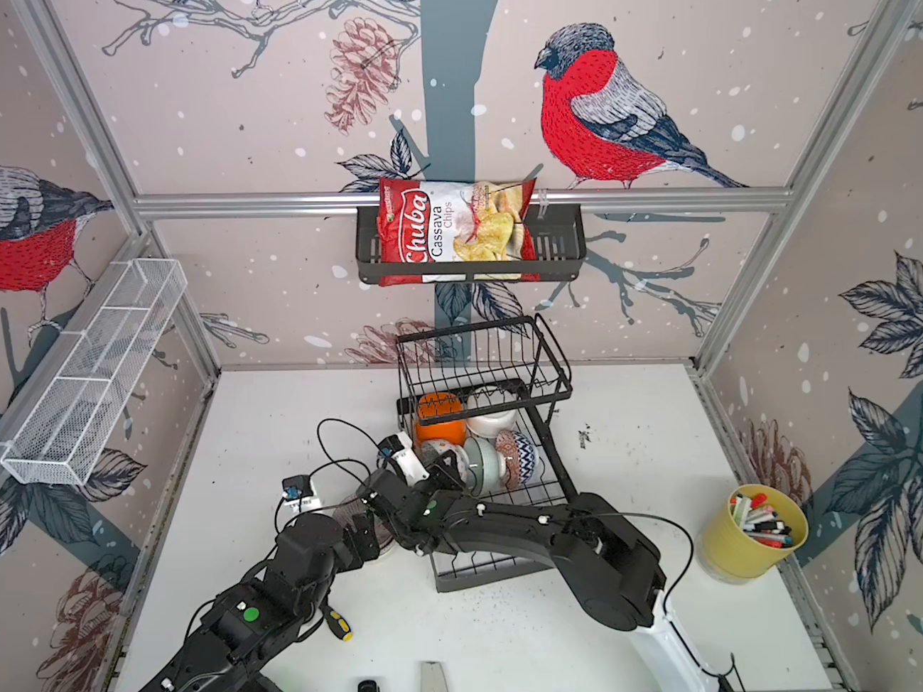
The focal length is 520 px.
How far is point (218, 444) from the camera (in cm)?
109.4
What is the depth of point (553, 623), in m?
0.856
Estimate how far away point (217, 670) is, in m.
0.500
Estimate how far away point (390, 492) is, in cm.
74.4
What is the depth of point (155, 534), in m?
1.018
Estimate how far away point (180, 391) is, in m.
1.182
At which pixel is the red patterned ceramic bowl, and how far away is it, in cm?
(519, 455), 93.2 cm
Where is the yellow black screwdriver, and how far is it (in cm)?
(335, 622), 83.5 cm
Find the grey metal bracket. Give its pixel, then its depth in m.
(433, 675), 0.780 m
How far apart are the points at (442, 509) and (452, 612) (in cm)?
26.7
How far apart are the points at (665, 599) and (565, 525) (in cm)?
13.9
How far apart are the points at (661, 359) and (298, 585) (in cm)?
105.9
